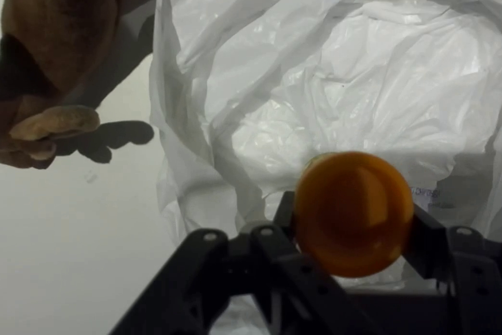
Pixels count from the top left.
Q: With the camera as the reference point, is the orange cup closer or farther than the plastic bag @ [424, 76]?
A: closer
Q: Should the plastic bag @ [424, 76] go down or up in the frame in order to reach the orange cup?
A: down
Q: Is the width of the orange cup smaller than 30 mm? (yes/no)
A: no
